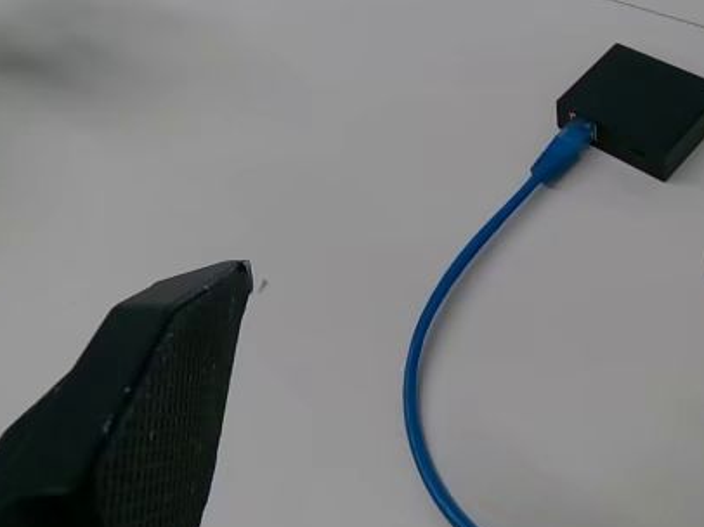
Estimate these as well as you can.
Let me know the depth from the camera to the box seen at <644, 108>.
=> 25.5 centimetres
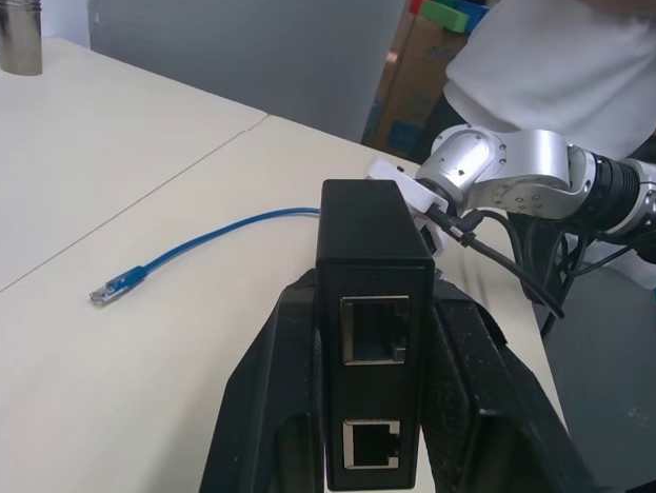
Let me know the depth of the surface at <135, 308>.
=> 27.3 centimetres
